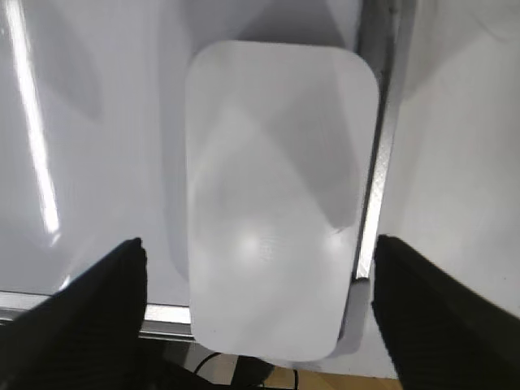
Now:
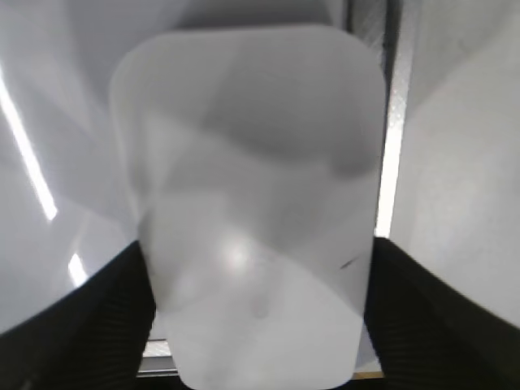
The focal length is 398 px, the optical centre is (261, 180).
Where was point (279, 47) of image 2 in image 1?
[309, 57]
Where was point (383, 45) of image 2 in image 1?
[381, 72]
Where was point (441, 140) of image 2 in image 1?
[423, 158]
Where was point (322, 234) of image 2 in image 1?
[323, 201]
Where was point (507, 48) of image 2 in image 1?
[477, 91]
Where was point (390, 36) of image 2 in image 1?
[388, 68]
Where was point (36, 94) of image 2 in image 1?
[122, 78]
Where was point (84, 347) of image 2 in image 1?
on the gripper
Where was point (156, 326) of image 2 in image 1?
[170, 291]
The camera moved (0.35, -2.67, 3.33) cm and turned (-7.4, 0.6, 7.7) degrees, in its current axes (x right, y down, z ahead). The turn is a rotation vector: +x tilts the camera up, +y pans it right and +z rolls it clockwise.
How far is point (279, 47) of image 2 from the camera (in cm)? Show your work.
In image 1: (309, 57)
Lens distortion: small
Corrected for the turn = (309, 57) rotated by (7.4, -0.6, -7.7) degrees = (286, -7)
Disparity in y = -7 − 47 = -54 px
Pixels from centre = -7 − 180 = -187 px
Depth = (focal length × move down − pixels from centre × move ahead) ÷ disparity = (398 × (-2.67) − (-187) × 3.33) ÷ (-54) = (-1062.66 − (-622.71)) ÷ (-54) = -439.95 ÷ (-54) = 8.1 cm
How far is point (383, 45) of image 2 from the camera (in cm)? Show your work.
In image 1: (381, 72)
Lens distortion: small
Corrected for the turn = (381, 72) rotated by (7.4, -0.6, -7.7) degrees = (362, -1)
Disparity in y = -1 − 45 = -46 px
Pixels from centre = -1 − 180 = -181 px
Depth = (focal length × move down − pixels from centre × move ahead) ÷ disparity = (398 × (-2.67) − (-181) × 3.33) ÷ (-46) = (-1062.66 − (-602.73)) ÷ (-46) = -459.93 ÷ (-46) = 10.0 cm
